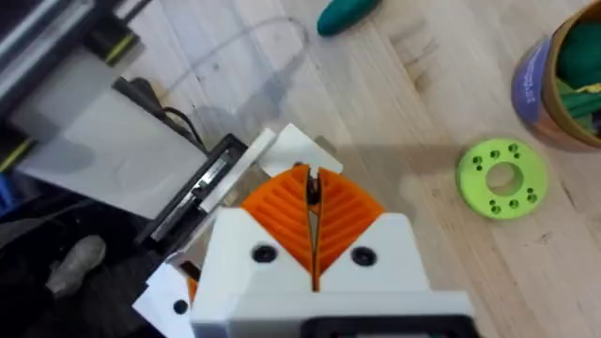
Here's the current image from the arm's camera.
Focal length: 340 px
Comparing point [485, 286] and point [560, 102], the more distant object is point [485, 286].
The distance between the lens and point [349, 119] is 41.0 cm.
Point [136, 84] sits 44.1 cm from the camera.
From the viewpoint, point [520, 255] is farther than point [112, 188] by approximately 19.4 cm.
